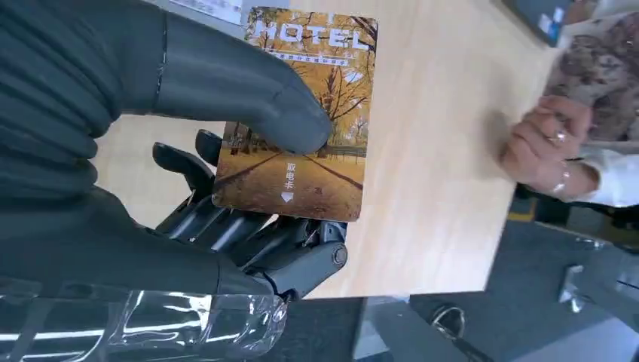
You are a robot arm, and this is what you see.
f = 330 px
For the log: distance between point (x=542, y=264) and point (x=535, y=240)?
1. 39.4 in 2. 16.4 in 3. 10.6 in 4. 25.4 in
3
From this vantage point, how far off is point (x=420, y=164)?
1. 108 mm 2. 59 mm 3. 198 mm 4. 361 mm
4
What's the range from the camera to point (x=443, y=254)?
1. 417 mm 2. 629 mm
1
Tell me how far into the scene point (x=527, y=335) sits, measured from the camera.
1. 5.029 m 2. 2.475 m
2
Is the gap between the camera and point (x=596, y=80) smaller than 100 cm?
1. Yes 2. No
1
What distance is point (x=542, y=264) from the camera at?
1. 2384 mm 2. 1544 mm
1
